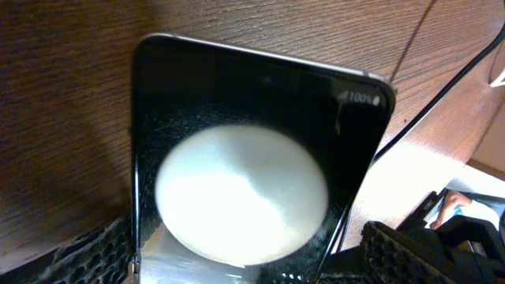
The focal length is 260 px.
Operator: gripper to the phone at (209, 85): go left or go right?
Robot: left
